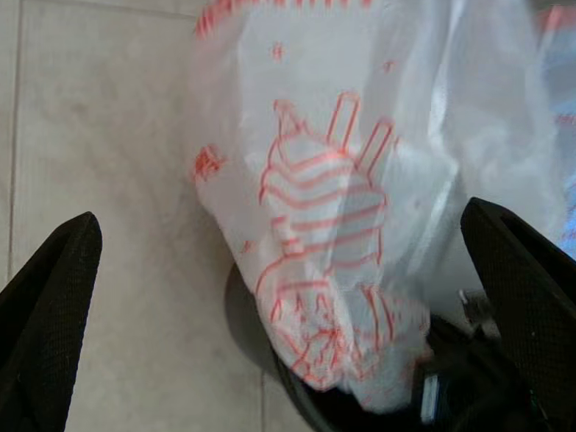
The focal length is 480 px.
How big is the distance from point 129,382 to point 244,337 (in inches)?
6.04

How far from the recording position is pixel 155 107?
0.62 meters

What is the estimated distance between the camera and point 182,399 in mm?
576

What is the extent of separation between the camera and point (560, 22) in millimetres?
572

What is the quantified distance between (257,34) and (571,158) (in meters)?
0.44

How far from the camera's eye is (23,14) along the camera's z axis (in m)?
0.57

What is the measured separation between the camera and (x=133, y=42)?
0.62 m

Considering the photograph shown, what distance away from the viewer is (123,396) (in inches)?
21.70

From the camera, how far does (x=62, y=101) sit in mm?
577

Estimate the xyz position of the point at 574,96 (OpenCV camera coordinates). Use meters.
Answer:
(0.329, -0.138, 0.600)

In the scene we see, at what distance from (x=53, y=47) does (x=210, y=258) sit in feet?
1.08

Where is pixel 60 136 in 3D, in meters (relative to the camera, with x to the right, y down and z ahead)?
(-0.278, -0.097, 0.569)

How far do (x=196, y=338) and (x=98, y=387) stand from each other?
128 mm

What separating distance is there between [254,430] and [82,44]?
539 mm

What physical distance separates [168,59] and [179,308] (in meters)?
0.33

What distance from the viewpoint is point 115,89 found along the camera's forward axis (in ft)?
1.98

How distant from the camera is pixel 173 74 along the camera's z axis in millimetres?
638

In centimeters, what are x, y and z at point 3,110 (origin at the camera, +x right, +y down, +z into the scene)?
(-33.9, -12.7, 54.9)
